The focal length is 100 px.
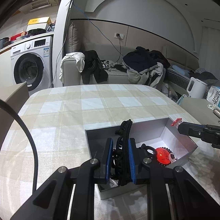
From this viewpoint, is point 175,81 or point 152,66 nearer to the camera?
point 152,66

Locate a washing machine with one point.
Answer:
(30, 67)

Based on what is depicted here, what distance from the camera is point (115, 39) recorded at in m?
1.515

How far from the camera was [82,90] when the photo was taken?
44.6 centimetres

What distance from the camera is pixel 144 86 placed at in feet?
1.947

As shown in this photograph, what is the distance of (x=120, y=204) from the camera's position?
0.107 meters

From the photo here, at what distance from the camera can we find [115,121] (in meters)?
0.282

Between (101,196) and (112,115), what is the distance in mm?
227

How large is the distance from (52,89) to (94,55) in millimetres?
960

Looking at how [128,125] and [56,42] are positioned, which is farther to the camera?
[56,42]

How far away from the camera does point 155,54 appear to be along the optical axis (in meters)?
1.247

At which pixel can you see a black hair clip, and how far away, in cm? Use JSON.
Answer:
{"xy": [125, 140], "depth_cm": 11.9}

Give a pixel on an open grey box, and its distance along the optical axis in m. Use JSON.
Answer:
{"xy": [187, 142], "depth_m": 0.155}

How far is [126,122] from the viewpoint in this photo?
0.144 metres

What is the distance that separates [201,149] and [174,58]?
7.991 feet

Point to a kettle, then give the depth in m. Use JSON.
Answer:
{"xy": [195, 88], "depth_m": 0.690}

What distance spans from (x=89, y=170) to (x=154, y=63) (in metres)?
1.418

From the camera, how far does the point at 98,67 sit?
116.6 centimetres

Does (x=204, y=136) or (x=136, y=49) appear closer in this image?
(x=204, y=136)

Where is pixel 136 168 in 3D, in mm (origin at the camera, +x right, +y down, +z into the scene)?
(19, 44, 68)

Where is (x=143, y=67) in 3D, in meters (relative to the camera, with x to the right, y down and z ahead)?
(0.406, -0.532, 1.181)
